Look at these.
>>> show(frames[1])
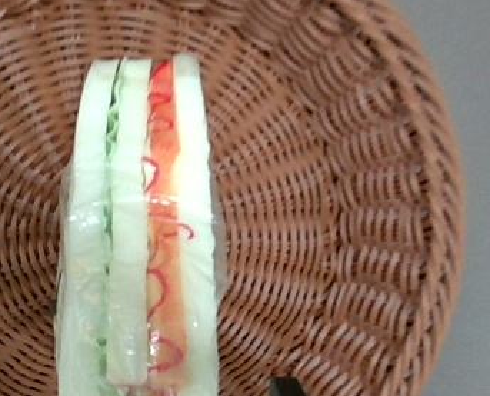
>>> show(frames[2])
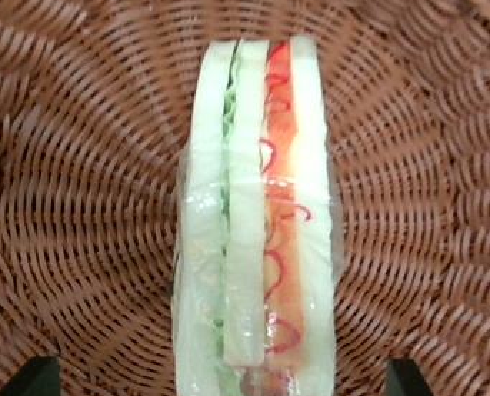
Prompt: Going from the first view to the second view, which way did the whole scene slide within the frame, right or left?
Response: Right

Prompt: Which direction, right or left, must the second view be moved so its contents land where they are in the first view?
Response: Left

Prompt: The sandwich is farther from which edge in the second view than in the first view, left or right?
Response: Left

